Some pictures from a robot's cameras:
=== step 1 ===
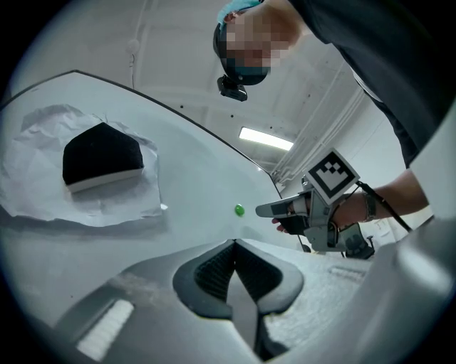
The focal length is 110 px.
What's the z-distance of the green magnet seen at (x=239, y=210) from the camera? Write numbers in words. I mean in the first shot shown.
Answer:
Twenty-seven centimetres.
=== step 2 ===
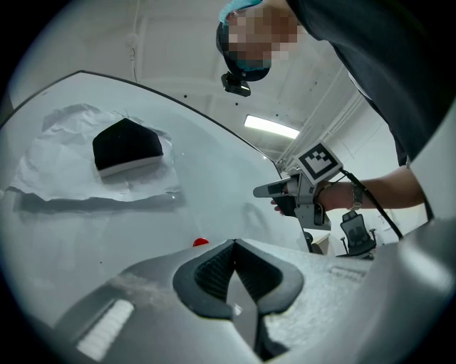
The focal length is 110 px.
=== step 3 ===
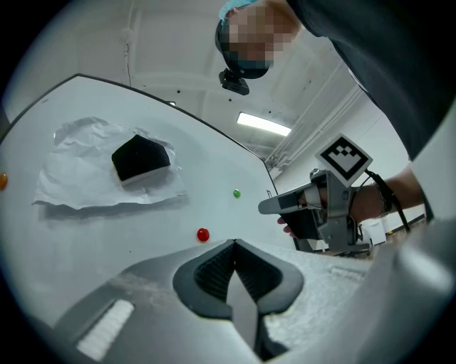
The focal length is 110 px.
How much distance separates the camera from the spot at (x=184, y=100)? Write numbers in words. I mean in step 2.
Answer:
One hundred seventy-seven centimetres.
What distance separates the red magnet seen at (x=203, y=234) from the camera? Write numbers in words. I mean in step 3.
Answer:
Twenty-two centimetres.
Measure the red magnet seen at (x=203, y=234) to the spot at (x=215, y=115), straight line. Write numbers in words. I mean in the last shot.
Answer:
Two hundred sixty-seven centimetres.
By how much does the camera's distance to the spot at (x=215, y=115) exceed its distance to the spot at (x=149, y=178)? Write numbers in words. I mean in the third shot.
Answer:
Two hundred five centimetres.
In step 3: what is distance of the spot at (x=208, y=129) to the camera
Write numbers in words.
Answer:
Forty-seven centimetres.
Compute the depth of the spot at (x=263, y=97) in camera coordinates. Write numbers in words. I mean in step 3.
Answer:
Two hundred two centimetres.
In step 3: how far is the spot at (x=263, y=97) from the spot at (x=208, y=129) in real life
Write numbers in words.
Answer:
Two hundred forty-seven centimetres.
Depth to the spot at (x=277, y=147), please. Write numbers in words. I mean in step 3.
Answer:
Two hundred sixty-nine centimetres.
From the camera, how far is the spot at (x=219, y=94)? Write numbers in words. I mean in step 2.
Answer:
One hundred seventy-nine centimetres.
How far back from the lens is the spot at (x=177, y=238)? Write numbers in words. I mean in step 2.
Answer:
Fourteen centimetres.
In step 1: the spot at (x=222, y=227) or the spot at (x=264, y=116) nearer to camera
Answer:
The spot at (x=222, y=227).
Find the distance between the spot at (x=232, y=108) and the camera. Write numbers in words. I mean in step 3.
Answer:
Two hundred seventeen centimetres.
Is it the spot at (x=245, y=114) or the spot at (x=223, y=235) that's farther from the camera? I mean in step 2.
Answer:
The spot at (x=245, y=114).
